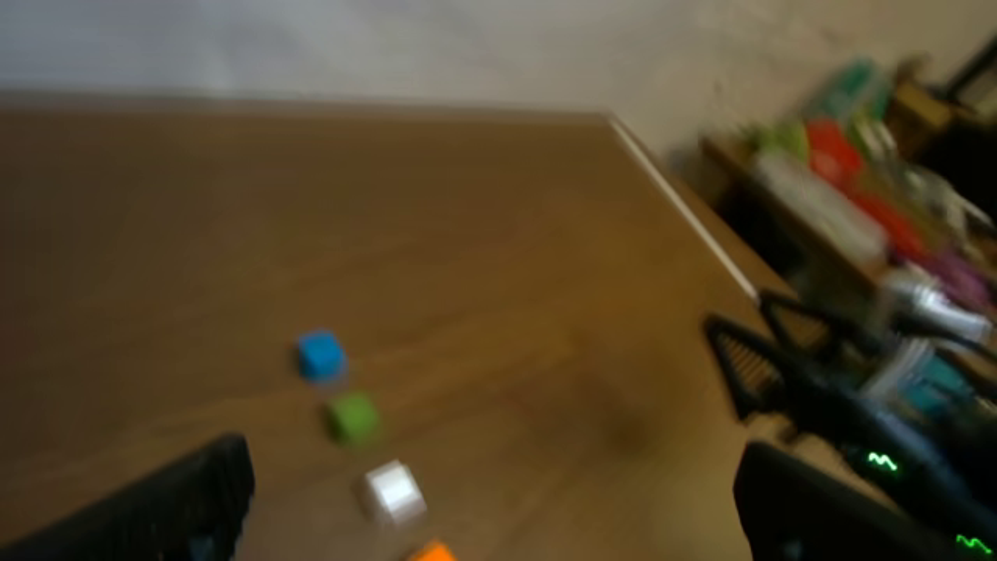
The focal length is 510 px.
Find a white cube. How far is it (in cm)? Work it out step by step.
Position in the image: (396, 504)
Edges: (378, 468), (404, 521)
Apparent size = √((404 − 378)² + (521 − 468)²) = 59 px
True size ≈ 4.3 cm
Distance = focal length × true size / apparent size = 510 × 4.3 / 59 = 37.2 cm
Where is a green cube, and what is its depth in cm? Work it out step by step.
Position in the image: (354, 419)
Edges: (347, 394), (360, 442)
Apparent size = √((360 − 347)² + (442 − 394)²) = 50 px
True size ≈ 4.2 cm
Distance = focal length × true size / apparent size = 510 × 4.2 / 50 = 42.8 cm
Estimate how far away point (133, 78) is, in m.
0.507
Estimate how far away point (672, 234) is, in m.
0.880
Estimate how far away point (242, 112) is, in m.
0.675
